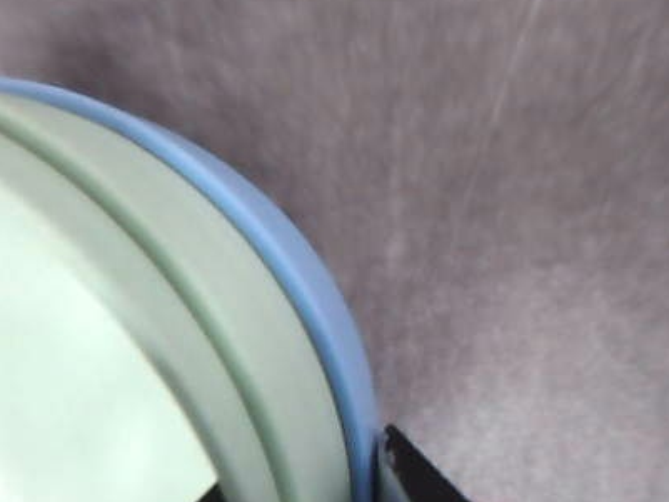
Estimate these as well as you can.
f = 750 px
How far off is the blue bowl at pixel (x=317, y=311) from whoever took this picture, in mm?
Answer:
It's roughly 115 millimetres from the lens.
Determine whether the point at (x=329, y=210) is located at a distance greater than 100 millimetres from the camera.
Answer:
Yep.
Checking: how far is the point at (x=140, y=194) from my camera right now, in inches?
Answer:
About 3.9 inches from the camera.
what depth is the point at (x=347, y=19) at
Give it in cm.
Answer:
18.6 centimetres from the camera.
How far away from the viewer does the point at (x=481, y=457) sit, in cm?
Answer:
About 17.7 centimetres from the camera.
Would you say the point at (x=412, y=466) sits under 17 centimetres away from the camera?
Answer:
Yep.
